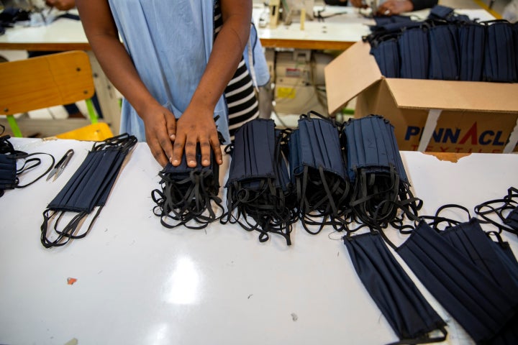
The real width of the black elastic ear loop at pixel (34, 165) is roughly 0.057 m.
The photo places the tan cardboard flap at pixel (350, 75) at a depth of 1.130 m.
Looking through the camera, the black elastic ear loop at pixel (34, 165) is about 0.773 m away.
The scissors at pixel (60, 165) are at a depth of 0.773 m.
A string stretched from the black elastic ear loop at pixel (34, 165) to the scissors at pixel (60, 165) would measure 0.055 m.
